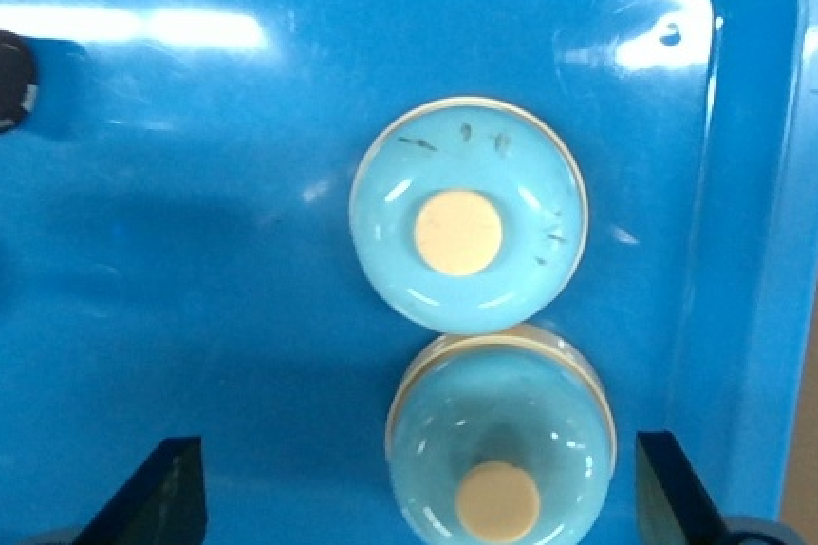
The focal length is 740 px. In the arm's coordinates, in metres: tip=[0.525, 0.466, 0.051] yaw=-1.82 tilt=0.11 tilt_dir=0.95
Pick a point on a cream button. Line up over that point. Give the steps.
Cream button: at (500, 468)
Where the gripper would land: (433, 406)
Error right in the picture ≈ 0.018 m
Error up in the picture ≈ -0.010 m
Picture right, in the arm's axes = (cos(yaw), sin(yaw)) = (cos(-1.82), sin(-1.82)) = (-0.247, -0.969)
Picture up, in the arm's axes = (-sin(yaw), cos(yaw)) = (0.969, -0.247)
Move = error right * picture right + error up * picture up = 0.018 * (-0.247, -0.969) + (-0.010) * (0.969, -0.247) = (-0.014, -0.015) m
Goal = tip + move = (0.525, 0.466) + (-0.014, -0.015) = (0.511, 0.451) m
Length of the move = sqrt((-0.014)^2 + (-0.015)^2) = 0.021 m
Already lined up (within 0.02 m)? 0.021 >= 0.02, so no
